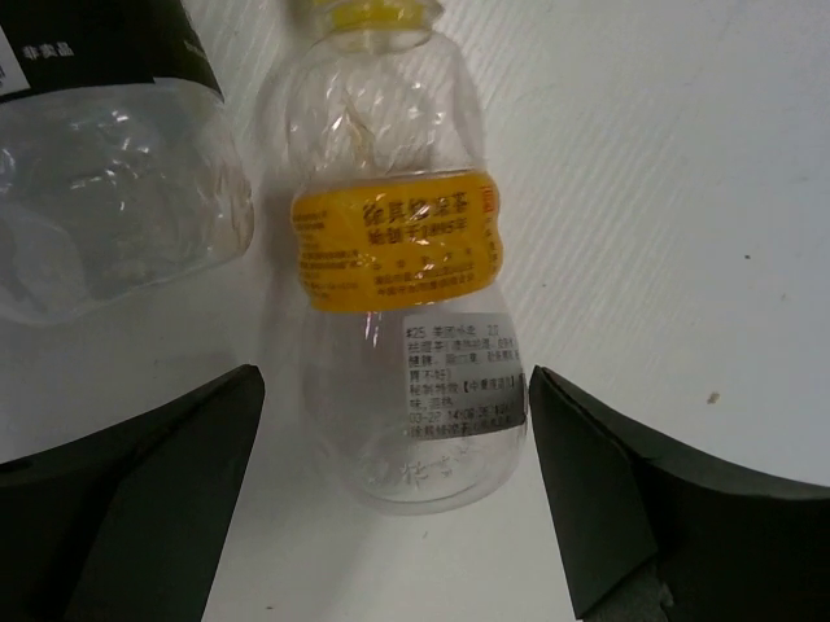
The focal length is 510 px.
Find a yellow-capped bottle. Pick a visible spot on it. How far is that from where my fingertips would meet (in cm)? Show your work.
Where the fingertips would meet: at (393, 375), depth: about 14.9 cm
Yellow-capped bottle: at (416, 395), depth: about 12.1 cm
Ahead = object depth - fingertip depth = 12.1 - 14.9 = -2.8 cm
Right of the fingertips: about 0.7 cm
Down from the fingertips: about 0.2 cm
Total distance = sqrt(ahead^2 + right^2 + down^2) = sqrt((-2.8)^2 + 0.7^2 + 0.2^2) = 2.9 cm
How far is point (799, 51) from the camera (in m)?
0.19
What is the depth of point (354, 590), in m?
0.21
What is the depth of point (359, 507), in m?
0.20
